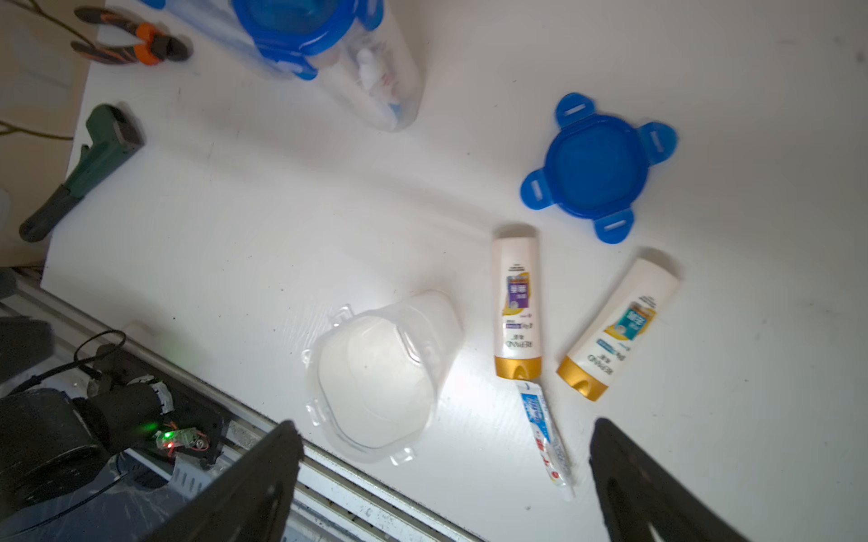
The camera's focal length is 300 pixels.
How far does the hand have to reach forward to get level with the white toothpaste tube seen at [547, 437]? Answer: 12.3 cm
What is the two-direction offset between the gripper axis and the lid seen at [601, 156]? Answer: 14.0 cm to the right and 4.7 cm up
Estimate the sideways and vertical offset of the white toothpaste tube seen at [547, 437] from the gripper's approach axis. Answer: 9.7 cm to the right and 17.1 cm down
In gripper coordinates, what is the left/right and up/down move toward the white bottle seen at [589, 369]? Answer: 12.6 cm to the right and 10.5 cm down
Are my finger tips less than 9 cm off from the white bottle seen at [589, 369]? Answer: no
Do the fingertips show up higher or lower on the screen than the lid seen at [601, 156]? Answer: lower
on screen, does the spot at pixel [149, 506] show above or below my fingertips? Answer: below
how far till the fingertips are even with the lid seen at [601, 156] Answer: 22.1 cm
